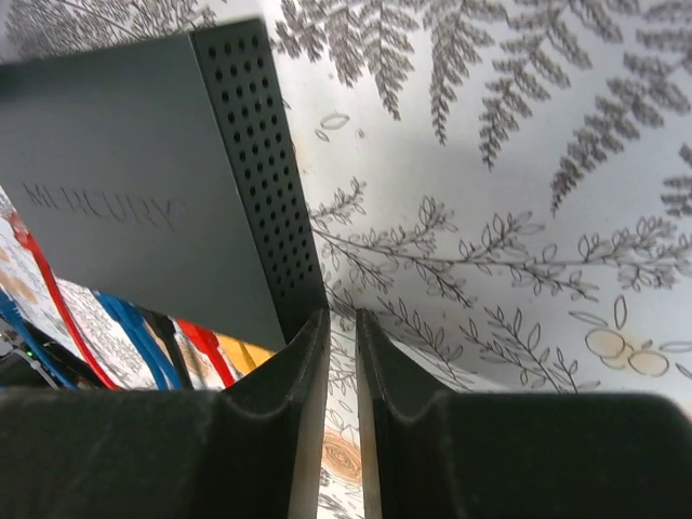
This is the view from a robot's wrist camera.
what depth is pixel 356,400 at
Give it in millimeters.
183
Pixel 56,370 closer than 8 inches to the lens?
no
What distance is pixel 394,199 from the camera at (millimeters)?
118
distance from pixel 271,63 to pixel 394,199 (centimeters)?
4.9
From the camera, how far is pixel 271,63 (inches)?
4.5
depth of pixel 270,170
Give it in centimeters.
12.1
